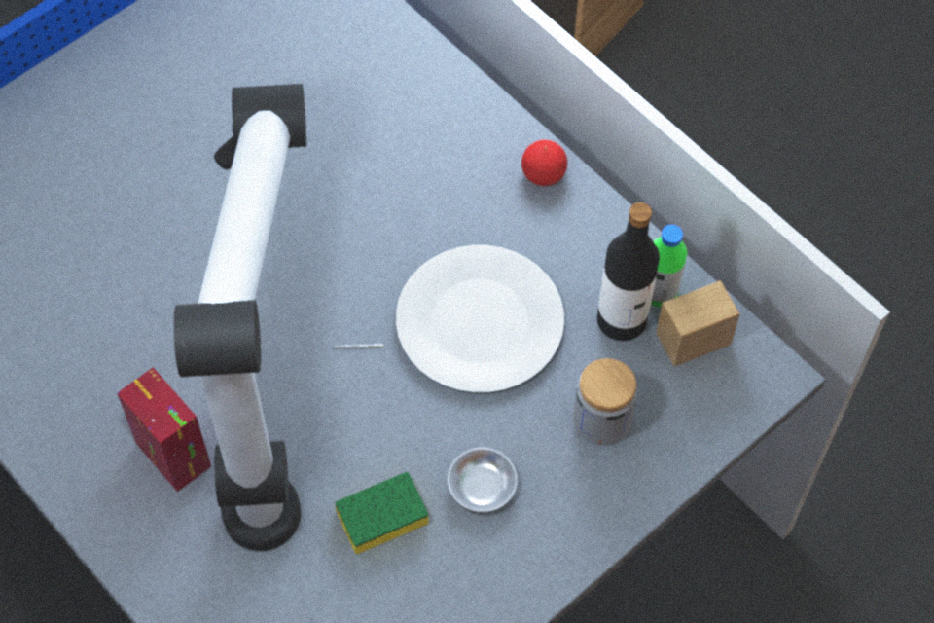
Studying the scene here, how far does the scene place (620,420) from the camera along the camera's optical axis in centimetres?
243.2

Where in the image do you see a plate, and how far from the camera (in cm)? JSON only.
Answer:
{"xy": [480, 318], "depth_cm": 259.7}

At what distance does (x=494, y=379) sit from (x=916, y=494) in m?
1.123

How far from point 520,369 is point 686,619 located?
83.3 centimetres

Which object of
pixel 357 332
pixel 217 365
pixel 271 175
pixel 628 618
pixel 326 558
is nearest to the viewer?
pixel 217 365

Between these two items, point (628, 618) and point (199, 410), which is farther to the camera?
point (628, 618)

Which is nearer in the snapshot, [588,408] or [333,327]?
[588,408]

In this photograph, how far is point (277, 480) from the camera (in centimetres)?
227.6

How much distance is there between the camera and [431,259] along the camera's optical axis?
2.635 m

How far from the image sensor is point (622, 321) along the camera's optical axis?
2.533 m

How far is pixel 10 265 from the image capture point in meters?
2.643

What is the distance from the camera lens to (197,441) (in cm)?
239.1

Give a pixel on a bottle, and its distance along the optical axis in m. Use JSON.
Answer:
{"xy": [628, 278], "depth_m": 2.424}

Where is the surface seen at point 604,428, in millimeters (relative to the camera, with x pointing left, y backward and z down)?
(-196, -2448, 167)

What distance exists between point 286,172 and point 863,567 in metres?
1.324

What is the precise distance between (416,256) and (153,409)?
20.43 inches

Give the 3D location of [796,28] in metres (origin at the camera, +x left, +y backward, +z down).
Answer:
(-0.731, -3.818, -0.628)

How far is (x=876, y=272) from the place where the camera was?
351.2 centimetres

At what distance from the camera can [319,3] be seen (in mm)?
2897
